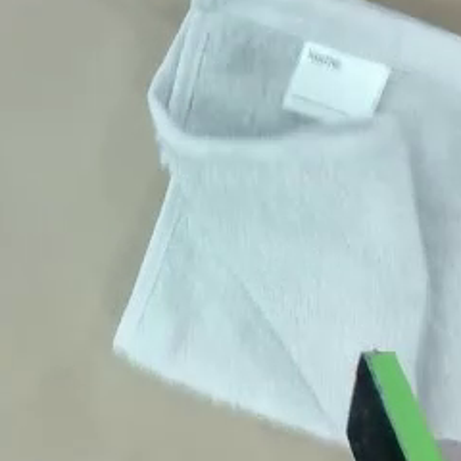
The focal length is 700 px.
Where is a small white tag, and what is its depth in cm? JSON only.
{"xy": [333, 87], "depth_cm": 23.3}
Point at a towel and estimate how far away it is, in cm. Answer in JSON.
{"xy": [392, 183], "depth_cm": 23.0}
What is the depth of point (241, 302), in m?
0.269
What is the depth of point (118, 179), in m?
0.281
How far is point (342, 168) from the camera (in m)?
0.233
